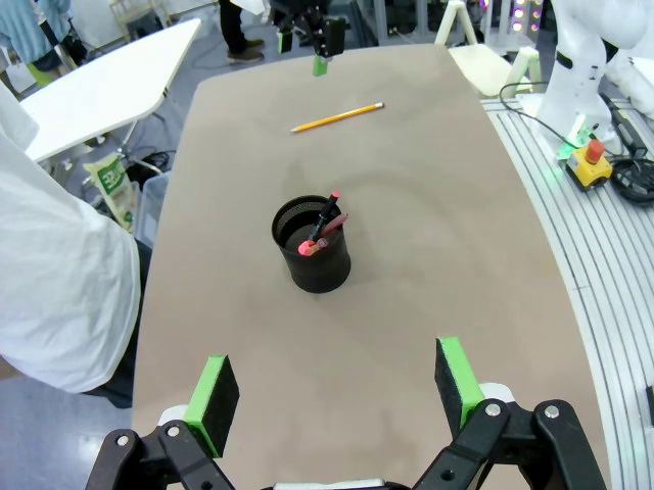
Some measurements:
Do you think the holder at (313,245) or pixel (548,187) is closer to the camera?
Pretty sure it's the holder at (313,245).

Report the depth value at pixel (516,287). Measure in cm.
It's roughly 44.5 cm from the lens.

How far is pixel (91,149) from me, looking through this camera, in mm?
Maybe 2336 mm.

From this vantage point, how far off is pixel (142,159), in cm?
The depth is 204.5 cm.

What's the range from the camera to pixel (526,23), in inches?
It's 82.0 in away.

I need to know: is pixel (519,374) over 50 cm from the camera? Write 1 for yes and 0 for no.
0

